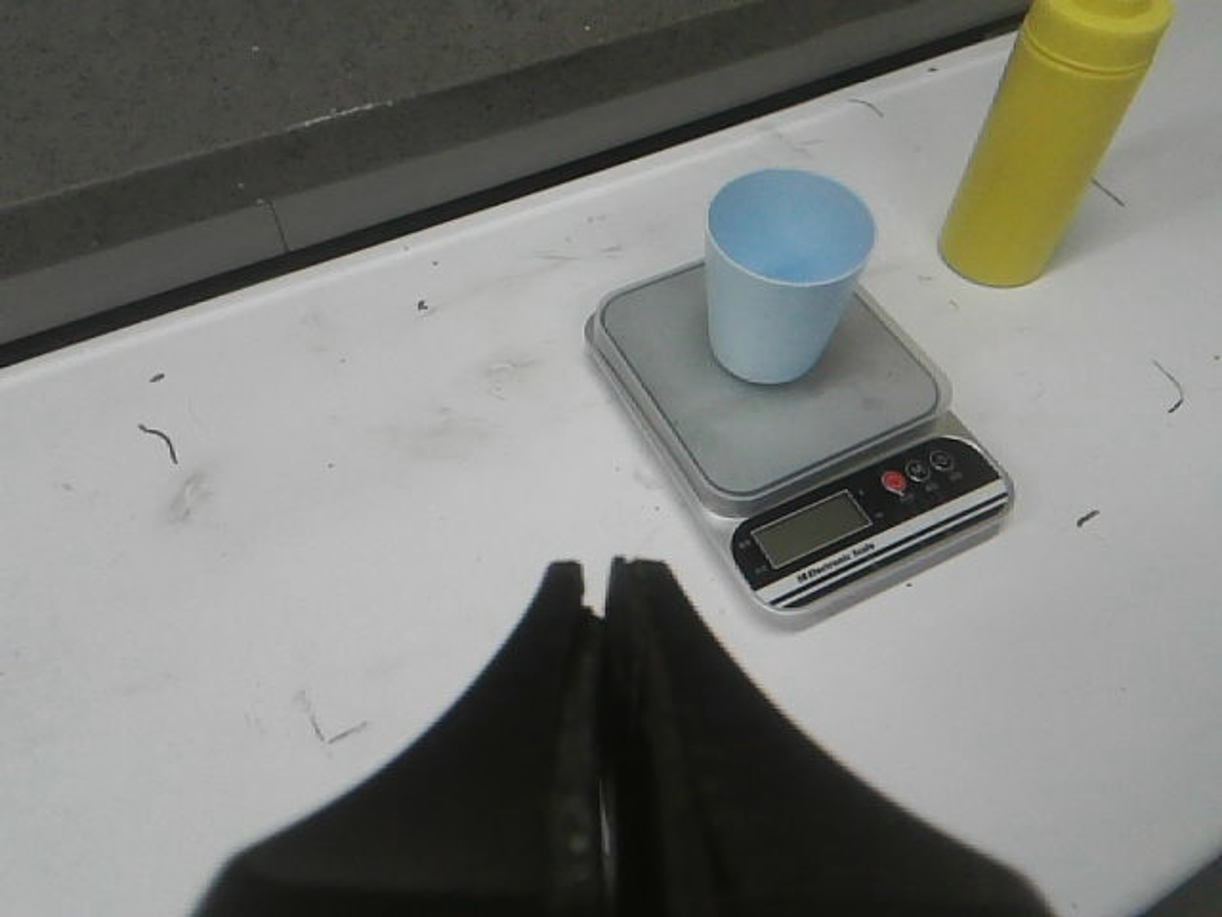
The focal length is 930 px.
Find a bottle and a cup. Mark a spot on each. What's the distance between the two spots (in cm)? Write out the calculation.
Bottle: at (1083, 52), depth ≈ 43.9 cm
Cup: at (787, 234), depth ≈ 44.4 cm
Gap in the image plane ≈ 15.9 cm
Depth gap = 44.4 - 43.9 = 0.5 cm
Total distance = sqrt(gap in the image plane^2 + depth gap^2) = sqrt(15.9^2 + 0.5^2) = 15.9 cm
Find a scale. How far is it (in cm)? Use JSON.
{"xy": [833, 482], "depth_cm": 44.7}
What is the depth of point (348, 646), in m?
0.419
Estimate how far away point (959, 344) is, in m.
0.532
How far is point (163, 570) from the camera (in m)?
0.440
